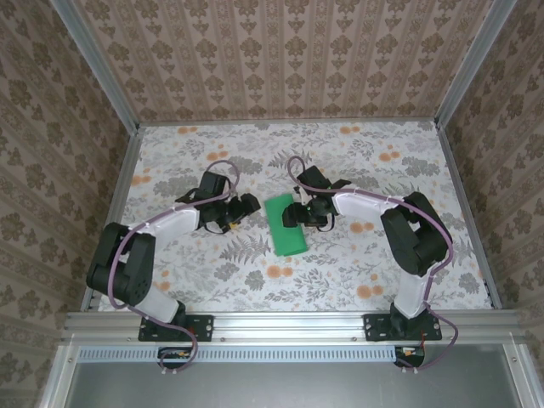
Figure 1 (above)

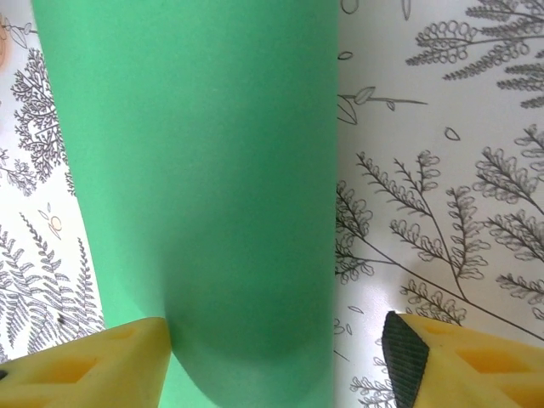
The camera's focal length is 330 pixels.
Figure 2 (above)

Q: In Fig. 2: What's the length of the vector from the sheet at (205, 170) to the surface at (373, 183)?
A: Approx. 49 millimetres.
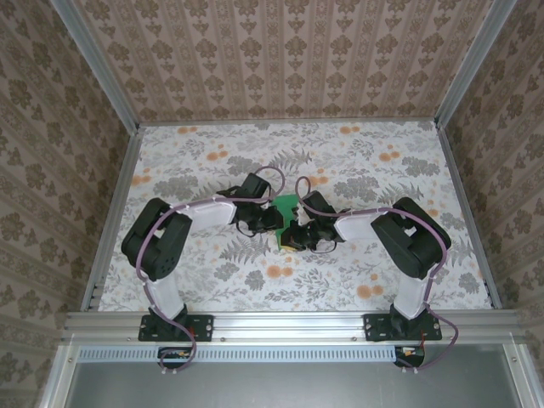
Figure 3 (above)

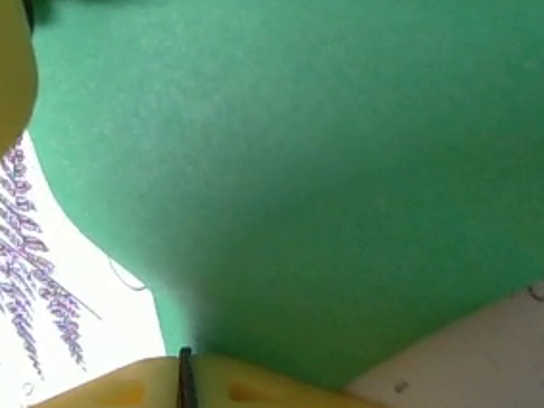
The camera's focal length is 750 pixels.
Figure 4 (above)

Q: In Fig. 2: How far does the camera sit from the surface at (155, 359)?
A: Approx. 83 millimetres.
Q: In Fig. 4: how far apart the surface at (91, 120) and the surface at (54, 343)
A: Approx. 61 millimetres.
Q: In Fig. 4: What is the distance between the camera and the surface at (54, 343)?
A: Approx. 130 millimetres.
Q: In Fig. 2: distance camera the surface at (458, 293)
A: Approx. 95 millimetres.
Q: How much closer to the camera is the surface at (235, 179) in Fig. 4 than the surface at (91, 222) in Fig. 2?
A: 31 millimetres.
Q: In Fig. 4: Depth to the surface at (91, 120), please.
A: Approx. 81 millimetres.
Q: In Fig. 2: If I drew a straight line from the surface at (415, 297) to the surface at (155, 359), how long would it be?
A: Approx. 75 millimetres.
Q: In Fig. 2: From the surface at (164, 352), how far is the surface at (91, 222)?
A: Approx. 46 millimetres.
